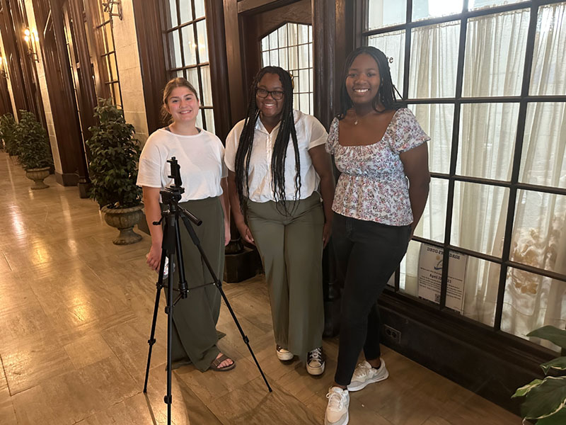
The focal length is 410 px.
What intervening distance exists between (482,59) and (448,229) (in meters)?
0.77

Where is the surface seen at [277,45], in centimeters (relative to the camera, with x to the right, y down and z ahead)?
(-4, -115, 282)

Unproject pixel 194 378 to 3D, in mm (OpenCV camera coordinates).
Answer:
(-469, 883, 2176)

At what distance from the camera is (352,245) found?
1.78 m

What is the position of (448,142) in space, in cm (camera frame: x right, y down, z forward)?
(77, -33, 191)

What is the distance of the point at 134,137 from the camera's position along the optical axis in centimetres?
452

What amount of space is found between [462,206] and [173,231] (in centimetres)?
132

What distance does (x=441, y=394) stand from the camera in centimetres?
198

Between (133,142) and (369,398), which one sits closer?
(369,398)

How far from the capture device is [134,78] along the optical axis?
13.5 feet

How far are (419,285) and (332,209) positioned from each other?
2.32 feet

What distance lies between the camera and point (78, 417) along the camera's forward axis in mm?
1940

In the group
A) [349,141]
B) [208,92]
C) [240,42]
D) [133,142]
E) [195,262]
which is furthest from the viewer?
[133,142]

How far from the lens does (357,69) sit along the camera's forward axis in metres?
1.61

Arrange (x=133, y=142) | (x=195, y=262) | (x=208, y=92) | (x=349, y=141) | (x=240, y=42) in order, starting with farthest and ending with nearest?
(x=133, y=142)
(x=208, y=92)
(x=240, y=42)
(x=195, y=262)
(x=349, y=141)

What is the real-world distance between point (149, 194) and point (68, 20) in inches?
204

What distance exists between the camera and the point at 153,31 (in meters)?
3.81

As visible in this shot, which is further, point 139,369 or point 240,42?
point 240,42

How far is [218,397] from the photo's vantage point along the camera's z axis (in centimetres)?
203

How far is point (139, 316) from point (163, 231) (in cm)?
142

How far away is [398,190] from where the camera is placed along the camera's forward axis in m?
1.65

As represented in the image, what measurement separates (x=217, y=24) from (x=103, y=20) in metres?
2.43

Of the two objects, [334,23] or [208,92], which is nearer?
[334,23]
